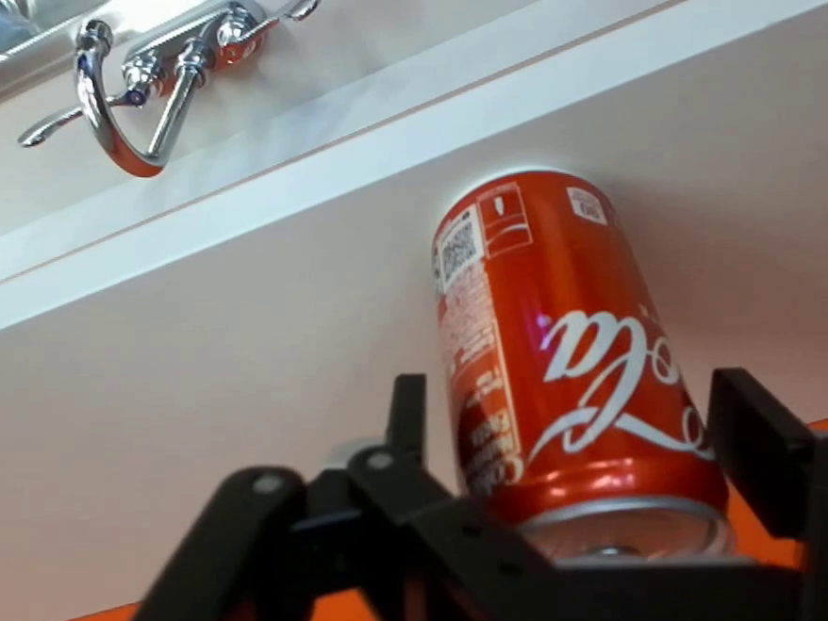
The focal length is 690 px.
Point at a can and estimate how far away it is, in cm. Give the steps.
Pixel: (554, 274)
Opposite edges: (451, 427), (669, 344)
Span in pixels = √((669 − 451)² + (427 − 344)²) = 233 px
True span ≈ 5.4 cm
Depth = focal length × true span / span in pixels = 690 × 5.4 / 233 = 16.0 cm
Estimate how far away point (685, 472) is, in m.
0.135
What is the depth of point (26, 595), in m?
0.365
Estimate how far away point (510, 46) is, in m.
0.617
